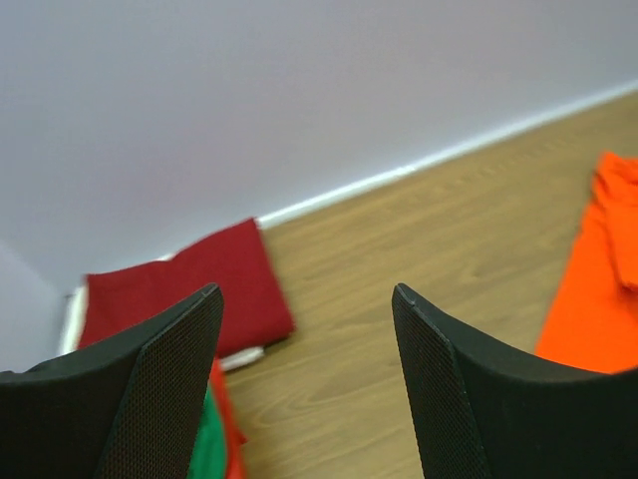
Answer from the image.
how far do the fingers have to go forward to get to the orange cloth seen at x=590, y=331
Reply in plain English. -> Ignoring sideways offset, the orange cloth seen at x=590, y=331 is ahead of the fingertips along the approach axis by 10.4 centimetres.
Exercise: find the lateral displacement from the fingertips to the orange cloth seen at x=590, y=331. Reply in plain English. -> Laterally, the orange cloth seen at x=590, y=331 lies away from the gripper tips by 28.3 centimetres to the right.
